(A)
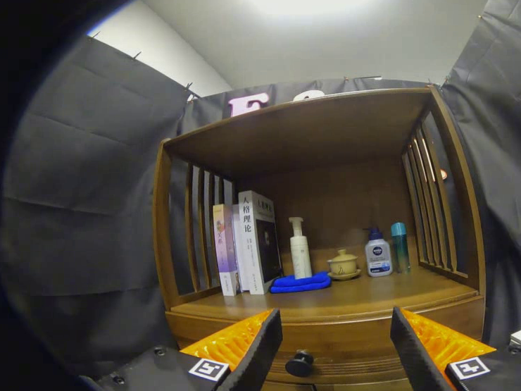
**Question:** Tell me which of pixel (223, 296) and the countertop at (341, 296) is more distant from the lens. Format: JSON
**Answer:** {"answer": "pixel (223, 296)"}

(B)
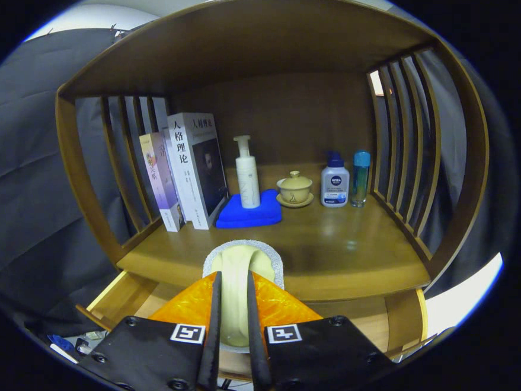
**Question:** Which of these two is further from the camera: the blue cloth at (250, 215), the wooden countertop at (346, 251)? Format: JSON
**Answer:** {"answer": "blue cloth"}

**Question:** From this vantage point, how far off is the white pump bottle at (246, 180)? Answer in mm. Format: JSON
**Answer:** {"answer_mm": 418}

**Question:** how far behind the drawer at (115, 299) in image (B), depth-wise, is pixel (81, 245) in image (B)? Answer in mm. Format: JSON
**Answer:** {"answer_mm": 317}

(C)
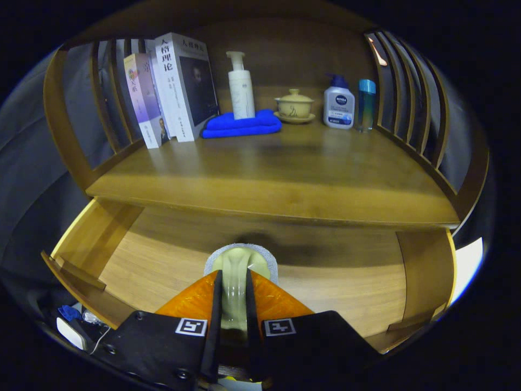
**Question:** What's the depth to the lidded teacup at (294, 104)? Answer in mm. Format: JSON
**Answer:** {"answer_mm": 296}

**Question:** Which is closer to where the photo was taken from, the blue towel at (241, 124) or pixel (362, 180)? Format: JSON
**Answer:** {"answer": "pixel (362, 180)"}

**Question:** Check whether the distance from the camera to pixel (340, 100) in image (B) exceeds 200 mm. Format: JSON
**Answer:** {"answer": true}

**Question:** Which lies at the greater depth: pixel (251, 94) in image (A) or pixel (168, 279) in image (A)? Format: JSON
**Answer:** {"answer": "pixel (251, 94) in image (A)"}

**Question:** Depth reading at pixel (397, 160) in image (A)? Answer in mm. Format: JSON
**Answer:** {"answer_mm": 588}

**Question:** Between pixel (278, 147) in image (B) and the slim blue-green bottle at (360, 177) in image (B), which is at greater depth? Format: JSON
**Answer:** {"answer": "pixel (278, 147) in image (B)"}

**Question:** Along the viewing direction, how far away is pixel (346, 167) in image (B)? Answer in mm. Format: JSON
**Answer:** {"answer_mm": 457}

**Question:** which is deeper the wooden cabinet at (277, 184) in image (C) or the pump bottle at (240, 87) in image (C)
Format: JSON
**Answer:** {"answer": "pump bottle"}

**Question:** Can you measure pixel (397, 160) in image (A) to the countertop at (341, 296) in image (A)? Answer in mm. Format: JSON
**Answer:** {"answer_mm": 486}

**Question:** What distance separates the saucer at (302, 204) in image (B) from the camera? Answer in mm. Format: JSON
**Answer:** {"answer_mm": 432}

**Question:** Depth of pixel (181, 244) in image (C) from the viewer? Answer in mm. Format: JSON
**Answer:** {"answer_mm": 240}

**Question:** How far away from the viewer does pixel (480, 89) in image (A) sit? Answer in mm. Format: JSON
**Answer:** {"answer_mm": 688}

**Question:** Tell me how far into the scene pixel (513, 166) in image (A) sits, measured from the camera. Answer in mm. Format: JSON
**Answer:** {"answer_mm": 522}

